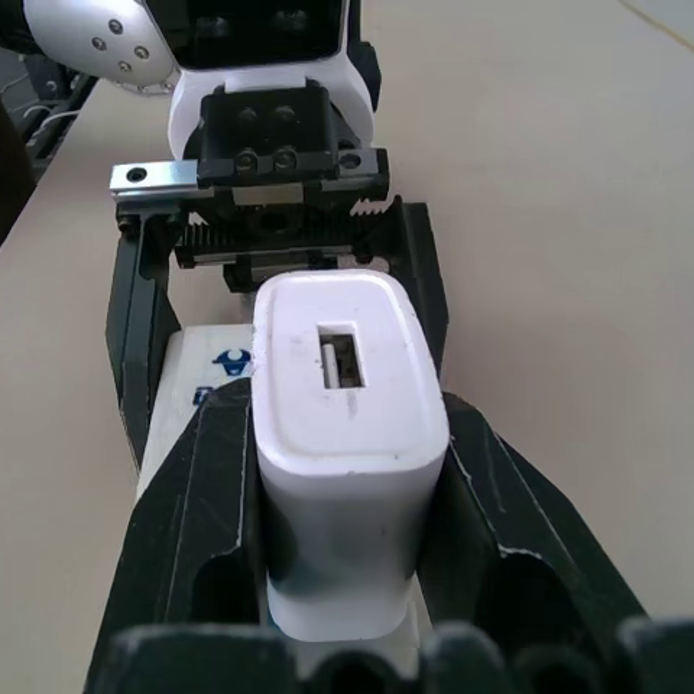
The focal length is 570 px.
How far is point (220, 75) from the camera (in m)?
0.158
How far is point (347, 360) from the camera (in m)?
0.083
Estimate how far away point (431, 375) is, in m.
0.077
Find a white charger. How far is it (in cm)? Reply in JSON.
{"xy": [352, 430], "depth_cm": 6.9}
